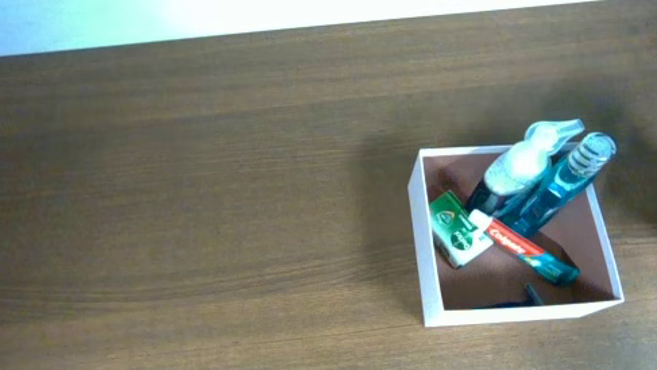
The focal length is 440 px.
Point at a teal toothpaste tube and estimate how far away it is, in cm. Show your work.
Pixel: (557, 272)
Opposite edges: (469, 218), (572, 280)
Apparent span = sqrt((572 - 469)^2 + (280 - 218)^2) = 120 px
Physical span: about 14.5 cm
Distance = focal length * physical span / apparent span = 440 * 14.5 / 120 = 53.2 cm
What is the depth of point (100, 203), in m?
0.586
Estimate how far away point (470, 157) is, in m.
0.520
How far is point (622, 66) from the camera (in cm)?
66.6
